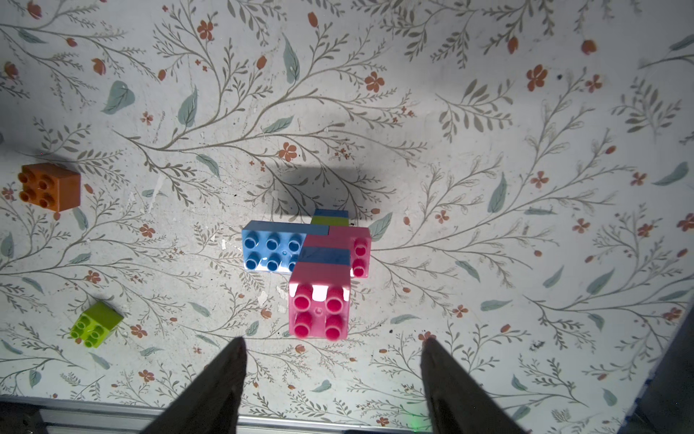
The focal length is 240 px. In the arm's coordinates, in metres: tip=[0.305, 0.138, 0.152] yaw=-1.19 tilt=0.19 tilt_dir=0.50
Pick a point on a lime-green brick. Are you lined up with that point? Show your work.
Lime-green brick: pixel (95, 325)
Spot straight below the gripper: (339, 306)
Offset right in the image ≈ -0.259 m
Offset up in the image ≈ -0.102 m
Image right, in the arm's axes = (cos(yaw), sin(yaw)) = (cos(-1.19), sin(-1.19)) = (0.372, -0.928)
Image up, in the arm's axes = (-sin(yaw), cos(yaw)) = (0.928, 0.372)
Move = offset right × image right + offset up × image up = -0.259 × (0.372, -0.928) + (-0.102) × (0.928, 0.372) = (-0.191, 0.202) m
Goal = tip + move = (0.305, 0.138) + (-0.191, 0.202) = (0.114, 0.340) m
Length of the move = √((-0.191)² + 0.202²) = 0.278 m
Lined up (within 0.02 m)? 0.278 ≥ 0.02, so no
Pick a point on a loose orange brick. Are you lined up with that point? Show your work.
Loose orange brick: pixel (50, 187)
Spot straight below the gripper: (339, 306)
Offset right in the image ≈ -0.255 m
Offset up in the image ≈ 0.036 m
Image right, in the arm's axes = (cos(yaw), sin(yaw)) = (cos(-1.19), sin(-1.19)) = (0.372, -0.928)
Image up, in the arm's axes = (-sin(yaw), cos(yaw)) = (0.928, 0.372)
Move = offset right × image right + offset up × image up = -0.255 × (0.372, -0.928) + 0.036 × (0.928, 0.372) = (-0.061, 0.250) m
Goal = tip + move = (0.305, 0.138) + (-0.061, 0.250) = (0.244, 0.388) m
Length of the move = √((-0.061)² + 0.250²) = 0.257 m
Lined up (within 0.02 m)? 0.257 ≥ 0.02, so no
